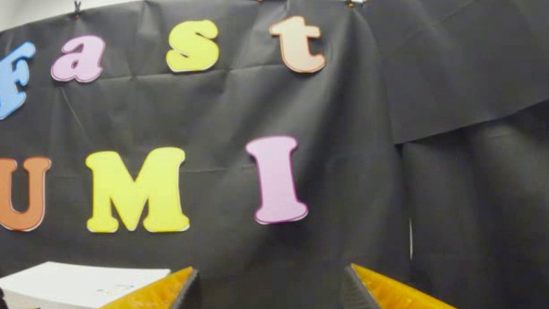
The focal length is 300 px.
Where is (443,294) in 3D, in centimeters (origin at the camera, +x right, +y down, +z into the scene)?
(50.8, 46.3, 63.8)

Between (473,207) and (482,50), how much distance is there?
17.69 inches

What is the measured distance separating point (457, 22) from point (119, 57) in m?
1.038

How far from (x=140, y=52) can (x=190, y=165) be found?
463 millimetres

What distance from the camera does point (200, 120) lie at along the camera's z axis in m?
0.808

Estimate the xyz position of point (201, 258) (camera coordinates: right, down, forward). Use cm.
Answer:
(-20.0, 32.8, 72.6)

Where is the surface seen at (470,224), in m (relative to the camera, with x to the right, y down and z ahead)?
(0.515, 0.202, 0.595)

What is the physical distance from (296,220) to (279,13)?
0.790 meters

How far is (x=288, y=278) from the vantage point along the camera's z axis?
76.6 centimetres

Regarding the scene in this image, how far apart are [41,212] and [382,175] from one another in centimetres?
113.3

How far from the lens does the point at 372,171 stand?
83.9cm

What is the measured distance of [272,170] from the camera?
30.78 inches

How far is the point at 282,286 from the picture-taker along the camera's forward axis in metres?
0.759

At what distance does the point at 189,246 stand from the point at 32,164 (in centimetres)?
63.6

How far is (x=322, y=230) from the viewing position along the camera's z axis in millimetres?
804

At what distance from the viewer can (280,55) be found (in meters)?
0.859

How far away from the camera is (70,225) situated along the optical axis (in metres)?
0.703

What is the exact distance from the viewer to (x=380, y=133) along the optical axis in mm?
867
